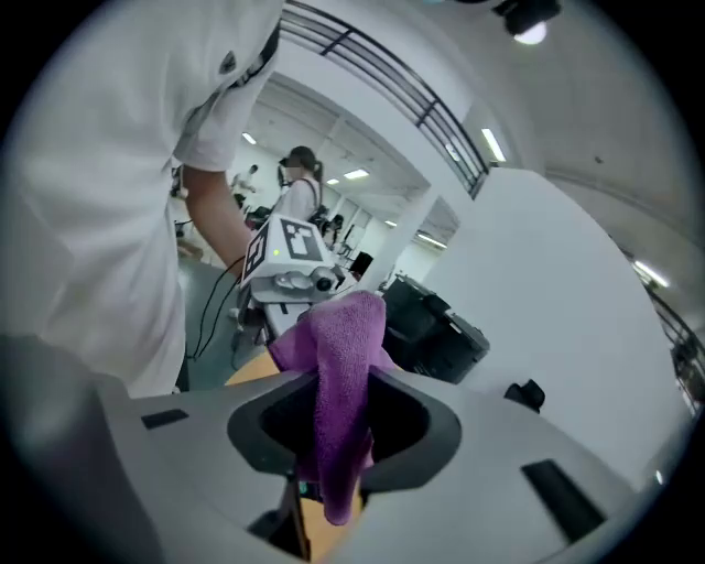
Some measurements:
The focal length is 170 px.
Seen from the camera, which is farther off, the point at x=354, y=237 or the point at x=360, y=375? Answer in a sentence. That's the point at x=354, y=237.
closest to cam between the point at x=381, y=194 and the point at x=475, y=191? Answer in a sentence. That's the point at x=475, y=191.
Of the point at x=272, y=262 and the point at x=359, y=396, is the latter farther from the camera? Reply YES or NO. NO
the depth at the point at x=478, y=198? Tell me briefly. Estimated at 2.17 meters.
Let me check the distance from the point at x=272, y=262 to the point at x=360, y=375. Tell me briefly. Approximately 0.11 meters.
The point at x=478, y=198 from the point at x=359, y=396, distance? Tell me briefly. Close to 3.38 meters.
